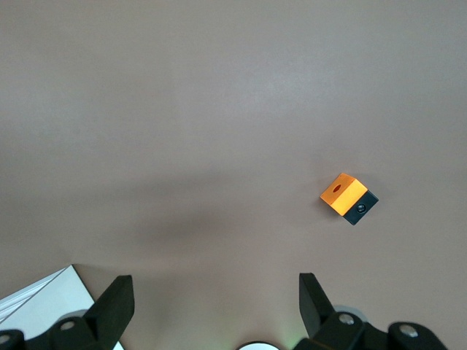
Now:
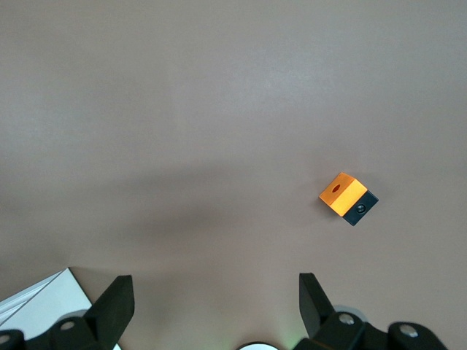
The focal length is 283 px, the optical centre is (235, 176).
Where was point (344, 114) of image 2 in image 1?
[344, 116]
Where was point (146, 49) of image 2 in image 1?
[152, 51]
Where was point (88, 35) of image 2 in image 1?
[96, 36]
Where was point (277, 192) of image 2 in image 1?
[279, 191]
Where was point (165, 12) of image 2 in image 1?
[171, 15]
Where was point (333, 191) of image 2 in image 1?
[334, 191]
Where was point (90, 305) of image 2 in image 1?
[91, 303]
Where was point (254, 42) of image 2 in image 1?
[257, 45]
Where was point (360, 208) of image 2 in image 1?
[360, 207]
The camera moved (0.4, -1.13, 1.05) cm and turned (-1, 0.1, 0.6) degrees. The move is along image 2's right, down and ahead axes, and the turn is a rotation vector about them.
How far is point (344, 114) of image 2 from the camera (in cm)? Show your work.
Same point in image 1: (344, 116)
Lens distortion: small
With the camera's turn undone = (344, 116) rotated by (1, -0.1, -0.6) degrees = (343, 110)
Disparity in y = 110 - 114 = -4 px, too small to triangulate
Estimated depth ~ 57.1 cm
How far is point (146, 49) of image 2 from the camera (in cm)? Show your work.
Same point in image 1: (152, 51)
Lens distortion: small
With the camera's turn undone = (152, 51) rotated by (1, -0.1, -0.6) degrees = (149, 46)
Disparity in x = 149 - 146 = 3 px, too small to triangulate
Estimated depth ~ 54.6 cm
